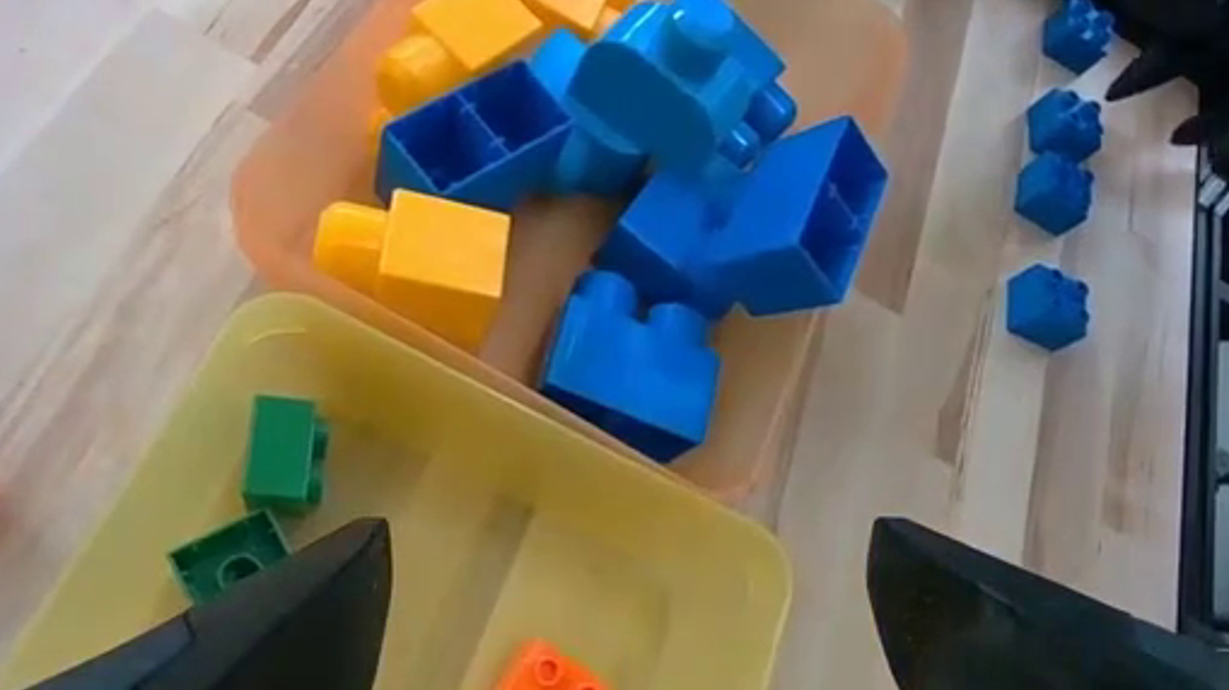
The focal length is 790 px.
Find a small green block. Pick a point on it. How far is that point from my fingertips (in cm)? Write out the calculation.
Where the fingertips would meet: pixel (637, 559), depth ≈ 11.0 cm
Small green block: pixel (288, 430), depth ≈ 24.1 cm
Forward = object depth - fingertip depth = 24.1 - 11.0 = 13.1 cm
Right of the fingertips ≈ -9.5 cm
Down from the fingertips ≈ -1.6 cm
Total distance = √(forward² + right² + down²) = √(13.1² + (-9.5)² + (-1.6)²) = 16.3 cm
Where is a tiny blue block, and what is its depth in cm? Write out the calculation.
Pixel: (1046, 295)
Edge pixels: (1047, 269), (1047, 348)
Apparent size = 348 - 269 = 79 px
True size ≈ 4.0 cm
Depth = focal length × true size / apparent size = 790 × 4.0 / 79 = 40.0 cm
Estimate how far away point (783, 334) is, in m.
0.341
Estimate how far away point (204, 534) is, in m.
0.235
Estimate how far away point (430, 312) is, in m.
0.249
